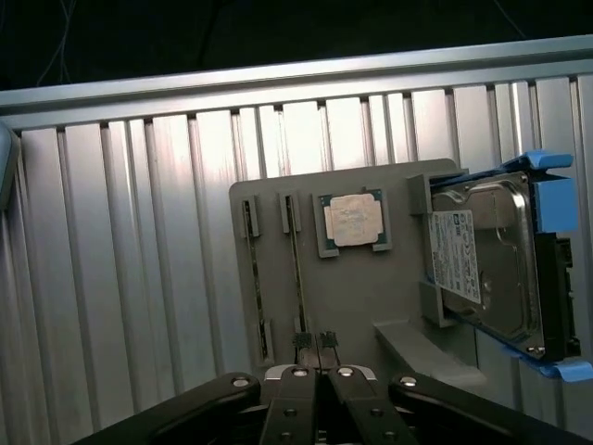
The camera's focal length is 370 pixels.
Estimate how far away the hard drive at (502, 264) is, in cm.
21.6
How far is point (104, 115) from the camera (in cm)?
33.0
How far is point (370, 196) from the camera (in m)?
0.31
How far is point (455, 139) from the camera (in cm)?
33.8
